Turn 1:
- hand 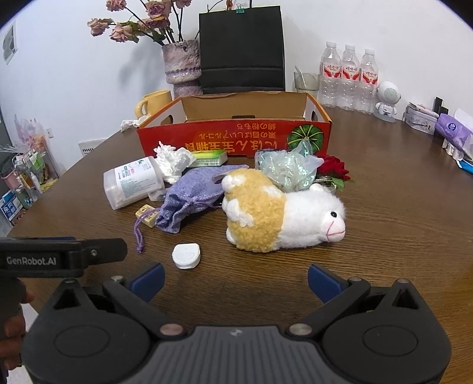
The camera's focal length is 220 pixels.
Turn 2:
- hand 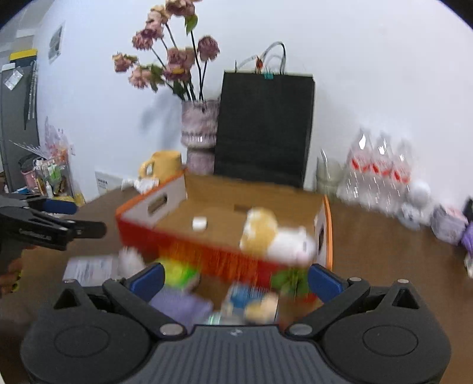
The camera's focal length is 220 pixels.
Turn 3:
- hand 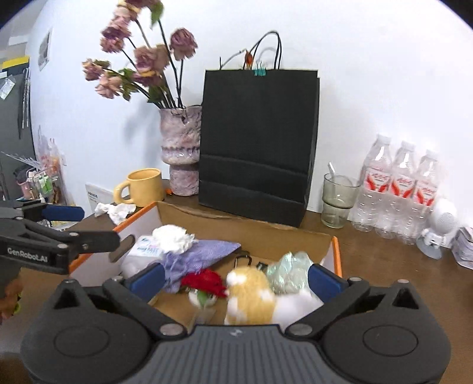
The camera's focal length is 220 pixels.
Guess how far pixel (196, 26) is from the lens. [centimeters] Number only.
45.5

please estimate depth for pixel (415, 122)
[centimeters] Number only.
33.7

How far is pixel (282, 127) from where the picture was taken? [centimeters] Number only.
39.4

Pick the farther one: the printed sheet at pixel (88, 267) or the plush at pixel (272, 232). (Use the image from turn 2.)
plush

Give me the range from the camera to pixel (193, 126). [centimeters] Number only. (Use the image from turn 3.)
50.9

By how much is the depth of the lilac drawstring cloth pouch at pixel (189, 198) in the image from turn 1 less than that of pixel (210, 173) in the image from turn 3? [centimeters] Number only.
27.4

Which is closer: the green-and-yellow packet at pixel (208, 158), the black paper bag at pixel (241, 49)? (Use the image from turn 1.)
green-and-yellow packet

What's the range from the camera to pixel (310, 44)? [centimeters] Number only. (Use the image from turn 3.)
37.1

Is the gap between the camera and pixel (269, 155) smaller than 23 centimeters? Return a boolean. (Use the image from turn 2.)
False

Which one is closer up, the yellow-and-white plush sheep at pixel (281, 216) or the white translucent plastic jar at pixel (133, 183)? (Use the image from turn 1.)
yellow-and-white plush sheep

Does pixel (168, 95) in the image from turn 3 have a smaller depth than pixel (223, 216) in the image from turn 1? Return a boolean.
False

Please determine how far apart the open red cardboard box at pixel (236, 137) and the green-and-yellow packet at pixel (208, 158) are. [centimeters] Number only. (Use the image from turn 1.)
6.1

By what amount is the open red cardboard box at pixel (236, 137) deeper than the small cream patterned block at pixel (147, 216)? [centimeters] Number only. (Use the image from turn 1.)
8.2

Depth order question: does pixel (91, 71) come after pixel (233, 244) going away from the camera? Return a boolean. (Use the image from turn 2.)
True

